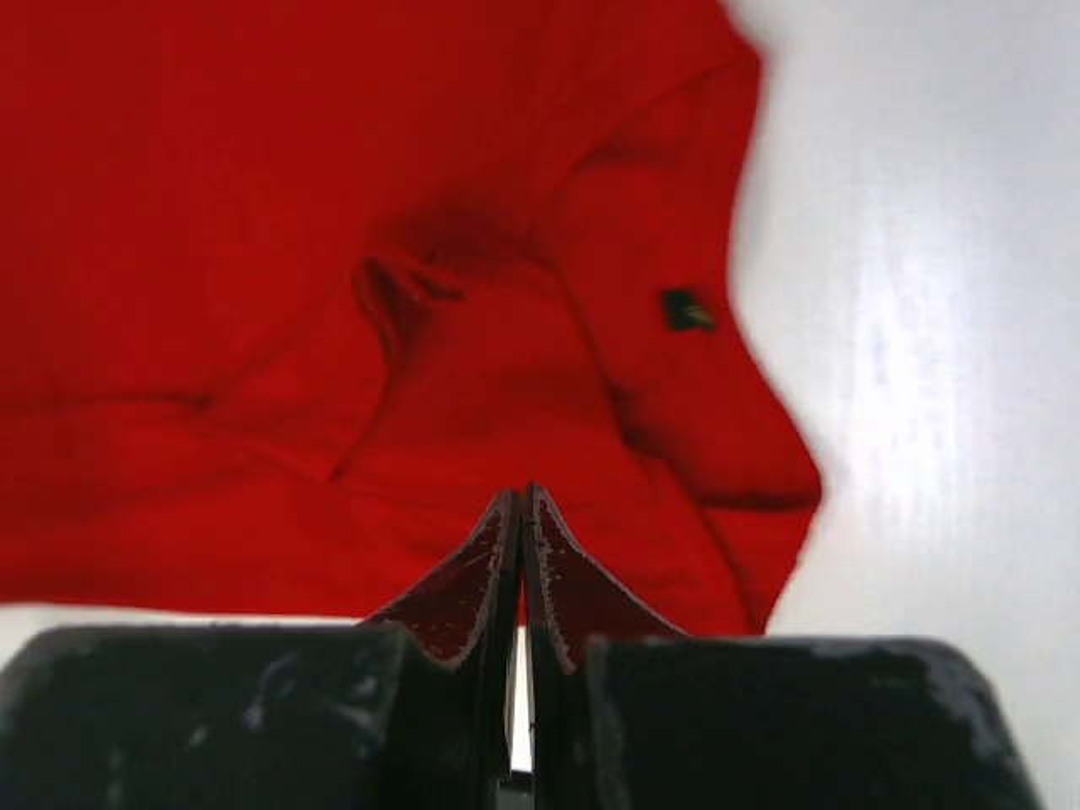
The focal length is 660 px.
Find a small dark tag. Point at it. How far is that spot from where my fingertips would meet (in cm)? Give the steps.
Where the fingertips would meet: pixel (523, 500), depth ≈ 14.9 cm
Small dark tag: pixel (684, 307), depth ≈ 22.3 cm
Ahead = object depth − fingertip depth = 22.3 − 14.9 = 7.4 cm
Right of the fingertips ≈ 5.2 cm
Down from the fingertips ≈ -5.5 cm
Straight-line distance = √(ahead² + right² + down²) = √(7.4² + 5.2² + (-5.5)²) = 10.6 cm
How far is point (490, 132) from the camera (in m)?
0.222
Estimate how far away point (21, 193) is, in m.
0.283
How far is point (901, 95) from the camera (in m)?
0.192
